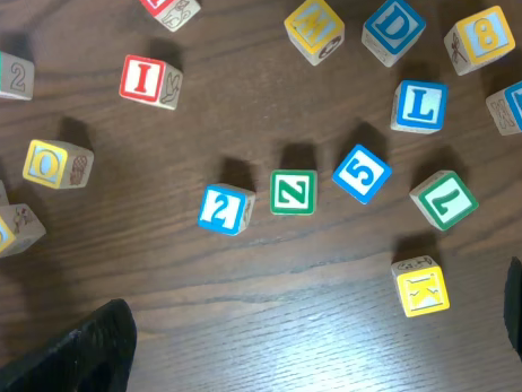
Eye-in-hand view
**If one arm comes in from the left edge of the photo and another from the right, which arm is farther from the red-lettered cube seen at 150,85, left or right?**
right

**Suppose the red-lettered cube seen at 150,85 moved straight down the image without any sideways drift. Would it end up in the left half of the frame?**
yes

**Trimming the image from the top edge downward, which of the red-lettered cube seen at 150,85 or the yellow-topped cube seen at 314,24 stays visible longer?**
the red-lettered cube

